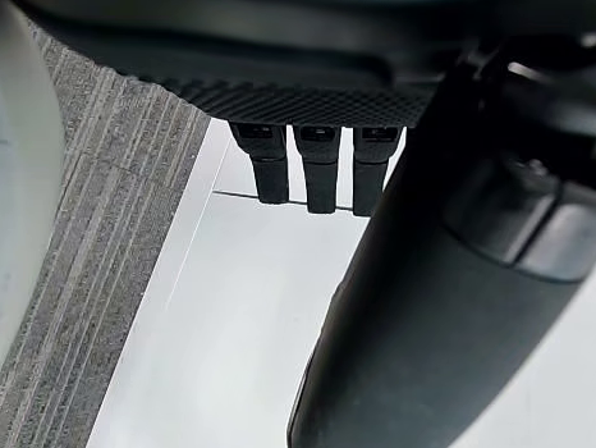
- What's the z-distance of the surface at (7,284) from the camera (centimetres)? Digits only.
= 11.9
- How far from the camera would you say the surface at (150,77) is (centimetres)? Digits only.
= 6.7
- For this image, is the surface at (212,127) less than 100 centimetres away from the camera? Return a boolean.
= true
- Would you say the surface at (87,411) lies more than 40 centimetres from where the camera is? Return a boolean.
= true
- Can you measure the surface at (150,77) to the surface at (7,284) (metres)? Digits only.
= 0.088
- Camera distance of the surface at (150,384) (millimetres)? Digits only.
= 563
